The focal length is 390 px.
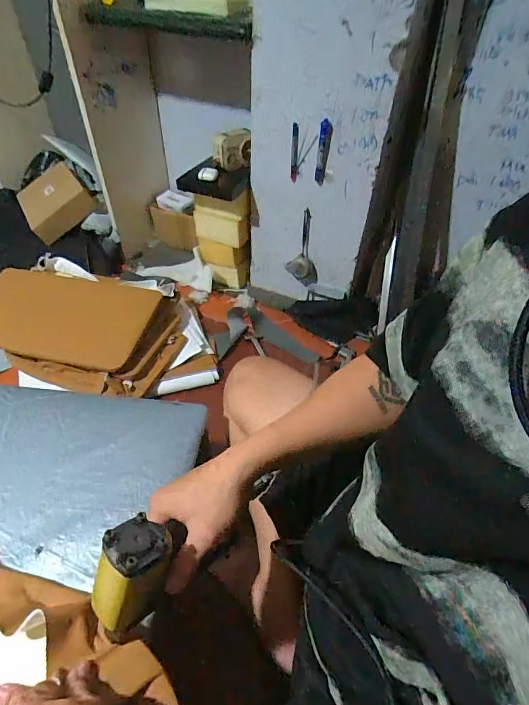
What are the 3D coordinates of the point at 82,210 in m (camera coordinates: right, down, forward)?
(-0.608, -0.476, 1.317)

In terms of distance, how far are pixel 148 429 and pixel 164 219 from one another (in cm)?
100.9

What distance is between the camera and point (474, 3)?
92.4 cm

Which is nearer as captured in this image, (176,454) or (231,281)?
(176,454)

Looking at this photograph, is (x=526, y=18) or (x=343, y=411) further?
(x=526, y=18)

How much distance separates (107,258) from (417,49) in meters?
1.023

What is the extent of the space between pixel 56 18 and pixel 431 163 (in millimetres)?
976

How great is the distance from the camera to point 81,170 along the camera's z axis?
1385 mm

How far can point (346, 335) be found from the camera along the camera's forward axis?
1.243 m

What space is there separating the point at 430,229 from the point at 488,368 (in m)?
1.146

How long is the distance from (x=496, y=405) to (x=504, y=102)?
3.824 feet

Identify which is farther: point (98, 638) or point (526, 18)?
point (526, 18)

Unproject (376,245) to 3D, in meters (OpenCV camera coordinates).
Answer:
(0.331, -0.316, 1.164)

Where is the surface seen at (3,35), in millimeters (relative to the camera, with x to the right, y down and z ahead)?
(-655, -796, 990)

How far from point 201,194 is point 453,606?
1.043 meters

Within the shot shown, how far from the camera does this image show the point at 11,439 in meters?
0.565

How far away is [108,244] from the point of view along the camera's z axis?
1285mm

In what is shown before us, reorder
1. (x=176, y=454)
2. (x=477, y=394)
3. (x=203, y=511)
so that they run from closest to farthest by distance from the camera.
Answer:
(x=477, y=394) < (x=203, y=511) < (x=176, y=454)

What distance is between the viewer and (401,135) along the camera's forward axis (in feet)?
3.298

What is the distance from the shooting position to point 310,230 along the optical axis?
43.86 inches

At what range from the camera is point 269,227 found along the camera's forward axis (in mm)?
1127

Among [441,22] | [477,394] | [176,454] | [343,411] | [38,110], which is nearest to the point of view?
[477,394]

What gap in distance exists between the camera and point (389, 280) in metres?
1.214
